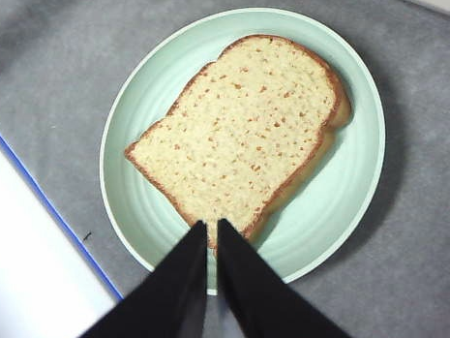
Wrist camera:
The bread at [248, 128] is roughly 138 millimeters across.
As the crow flies, the plate at [311, 228] to the bread at [248, 128] is 75 millimeters.
